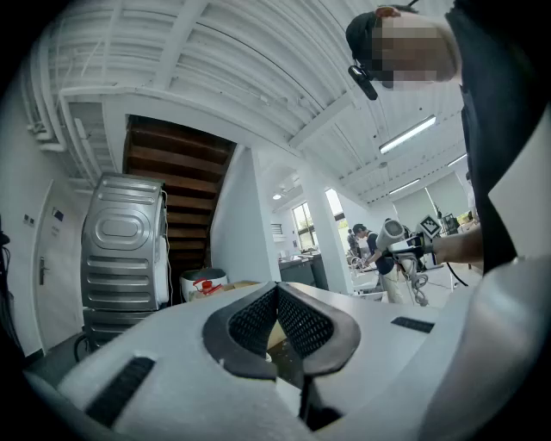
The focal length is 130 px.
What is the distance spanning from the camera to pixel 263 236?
3.717 feet

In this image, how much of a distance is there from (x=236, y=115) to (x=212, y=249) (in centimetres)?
225.4

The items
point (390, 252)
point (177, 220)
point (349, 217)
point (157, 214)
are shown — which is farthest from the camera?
point (349, 217)

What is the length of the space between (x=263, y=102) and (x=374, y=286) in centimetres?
251.7

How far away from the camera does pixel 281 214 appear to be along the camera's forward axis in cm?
504.7

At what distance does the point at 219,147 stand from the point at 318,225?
1.597m

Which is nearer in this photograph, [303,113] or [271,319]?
[271,319]

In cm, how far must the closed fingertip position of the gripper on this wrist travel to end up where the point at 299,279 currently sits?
136.9

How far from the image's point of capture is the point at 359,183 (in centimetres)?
342.9

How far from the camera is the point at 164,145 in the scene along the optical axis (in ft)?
3.546

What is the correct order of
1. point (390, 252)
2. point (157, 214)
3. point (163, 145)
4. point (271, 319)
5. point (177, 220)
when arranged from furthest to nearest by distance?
point (177, 220), point (163, 145), point (157, 214), point (390, 252), point (271, 319)

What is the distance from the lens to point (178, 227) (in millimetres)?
1759

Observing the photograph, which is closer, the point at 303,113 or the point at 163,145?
the point at 163,145

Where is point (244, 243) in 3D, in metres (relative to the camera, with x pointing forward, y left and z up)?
(1.392, 0.339, -0.274)

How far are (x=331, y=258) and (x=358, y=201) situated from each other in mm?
3764

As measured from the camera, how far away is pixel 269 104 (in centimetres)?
111.8

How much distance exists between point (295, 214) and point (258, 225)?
3.921m

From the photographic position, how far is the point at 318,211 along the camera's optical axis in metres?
1.663

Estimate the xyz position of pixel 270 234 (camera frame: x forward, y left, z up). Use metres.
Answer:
(1.170, 0.038, -0.148)

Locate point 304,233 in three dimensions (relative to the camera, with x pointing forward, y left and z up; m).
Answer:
(4.701, -1.085, -0.569)

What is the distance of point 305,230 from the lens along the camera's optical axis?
470.6cm

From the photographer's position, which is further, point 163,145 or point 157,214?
point 163,145

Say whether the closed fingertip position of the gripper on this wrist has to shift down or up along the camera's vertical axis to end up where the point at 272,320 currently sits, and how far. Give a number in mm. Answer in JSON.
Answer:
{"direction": "down", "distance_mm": 35}

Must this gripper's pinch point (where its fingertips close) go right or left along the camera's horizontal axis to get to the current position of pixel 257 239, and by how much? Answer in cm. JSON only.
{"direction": "left", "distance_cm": 16.8}

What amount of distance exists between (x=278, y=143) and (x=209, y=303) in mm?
1736

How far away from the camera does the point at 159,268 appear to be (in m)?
0.633

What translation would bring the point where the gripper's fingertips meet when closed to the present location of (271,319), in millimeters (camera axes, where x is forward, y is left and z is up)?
(-16, 11, -33)
